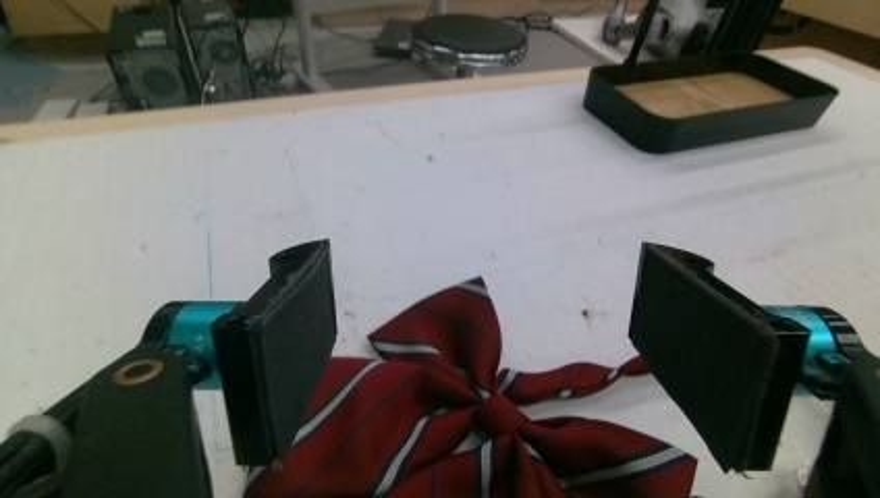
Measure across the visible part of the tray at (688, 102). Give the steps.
True size ≈ 20.9 cm
Opposite edges: (595, 114), (832, 87)
Size in the image = √((832 - 595)² + (114 - 87)²) = 239 px
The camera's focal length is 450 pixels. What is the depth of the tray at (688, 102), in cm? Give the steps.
Depth = focal length × true size / size in the image = 450 × 20.9 / 239 = 39.4 cm
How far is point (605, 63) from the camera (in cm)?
226.7
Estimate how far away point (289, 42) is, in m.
2.043
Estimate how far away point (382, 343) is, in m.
0.197
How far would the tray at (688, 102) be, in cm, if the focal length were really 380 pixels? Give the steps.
Depth = focal length × true size / size in the image = 380 × 20.9 / 239 = 33.2 cm
